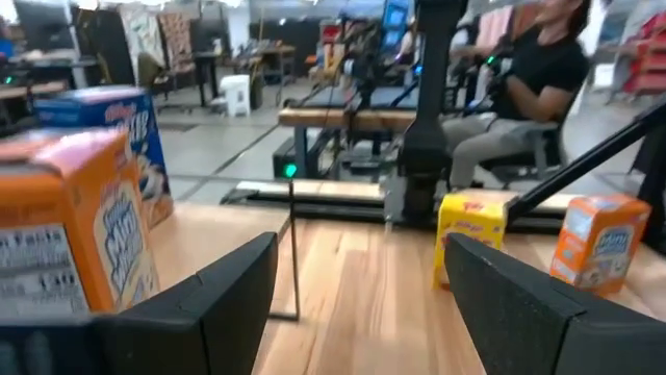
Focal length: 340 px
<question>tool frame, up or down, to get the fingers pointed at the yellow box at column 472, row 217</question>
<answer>down</answer>
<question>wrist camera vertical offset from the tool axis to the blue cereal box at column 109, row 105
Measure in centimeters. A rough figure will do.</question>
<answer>3 up</answer>
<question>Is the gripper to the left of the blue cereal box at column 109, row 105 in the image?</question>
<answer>No.</answer>
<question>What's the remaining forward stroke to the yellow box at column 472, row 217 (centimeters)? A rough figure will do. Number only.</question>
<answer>27</answer>
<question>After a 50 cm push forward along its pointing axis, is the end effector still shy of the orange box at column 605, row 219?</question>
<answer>No.</answer>
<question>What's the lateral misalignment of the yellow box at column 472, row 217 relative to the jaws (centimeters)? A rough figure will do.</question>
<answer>15 right</answer>
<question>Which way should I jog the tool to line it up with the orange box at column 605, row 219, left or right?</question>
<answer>right</answer>
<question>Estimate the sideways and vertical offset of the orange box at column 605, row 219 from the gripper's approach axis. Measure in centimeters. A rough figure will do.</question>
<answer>31 right, 11 down</answer>
